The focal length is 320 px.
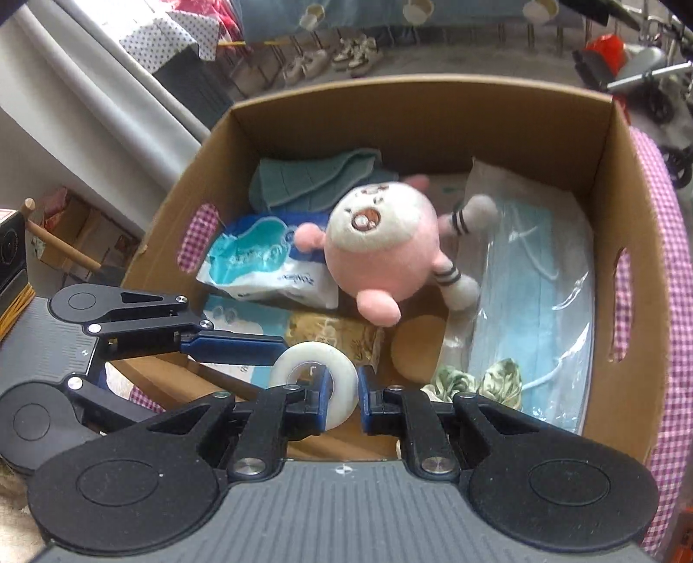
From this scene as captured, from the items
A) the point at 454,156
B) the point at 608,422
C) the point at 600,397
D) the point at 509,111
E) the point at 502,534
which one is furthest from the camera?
the point at 454,156

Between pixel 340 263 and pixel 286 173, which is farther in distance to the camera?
pixel 286 173

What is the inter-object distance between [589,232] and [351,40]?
5.438 ft

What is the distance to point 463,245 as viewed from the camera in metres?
0.228

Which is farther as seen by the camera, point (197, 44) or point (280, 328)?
point (197, 44)

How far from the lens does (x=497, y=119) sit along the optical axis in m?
0.206

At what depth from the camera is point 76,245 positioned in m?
0.983

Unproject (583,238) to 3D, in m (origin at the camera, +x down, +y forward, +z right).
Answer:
(-0.046, 0.208, 0.194)

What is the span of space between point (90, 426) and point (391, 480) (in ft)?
0.405

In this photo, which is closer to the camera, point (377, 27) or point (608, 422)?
point (608, 422)

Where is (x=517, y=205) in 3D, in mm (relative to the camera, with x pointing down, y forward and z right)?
(-73, 227, 139)

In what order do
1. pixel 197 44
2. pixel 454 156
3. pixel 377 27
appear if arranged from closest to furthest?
pixel 454 156, pixel 197 44, pixel 377 27

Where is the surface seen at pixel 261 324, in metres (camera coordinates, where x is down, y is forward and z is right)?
(0.025, 0.275, -0.072)

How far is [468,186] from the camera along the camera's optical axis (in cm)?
23.6

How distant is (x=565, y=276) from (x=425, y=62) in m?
1.459

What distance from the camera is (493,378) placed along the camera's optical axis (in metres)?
0.181

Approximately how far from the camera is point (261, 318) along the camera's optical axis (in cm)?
27.7

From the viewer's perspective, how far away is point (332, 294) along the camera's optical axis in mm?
257

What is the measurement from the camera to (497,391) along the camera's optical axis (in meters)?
0.172

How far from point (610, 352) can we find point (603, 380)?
0.71 inches

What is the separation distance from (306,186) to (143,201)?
105.5cm

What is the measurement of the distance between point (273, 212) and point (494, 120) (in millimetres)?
227

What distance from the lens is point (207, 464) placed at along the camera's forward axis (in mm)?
55
